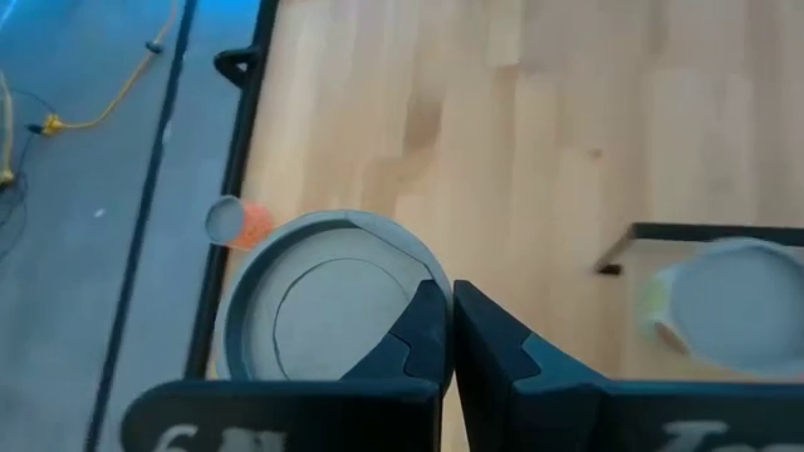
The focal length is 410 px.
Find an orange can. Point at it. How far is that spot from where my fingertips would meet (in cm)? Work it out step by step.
Where the fingertips would meet: pixel (443, 300), depth ≈ 11.0 cm
Orange can: pixel (239, 219), depth ≈ 51.7 cm
Forward = object depth − fingertip depth = 51.7 − 11.0 = 40.7 cm
Right of the fingertips ≈ -22.2 cm
Down from the fingertips ≈ -3.3 cm
Total distance = √(forward² + right² + down²) = √(40.7² + (-22.2)² + (-3.3)²) = 46.5 cm
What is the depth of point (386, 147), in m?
0.538
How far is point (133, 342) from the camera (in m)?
1.654
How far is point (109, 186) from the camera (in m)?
1.907
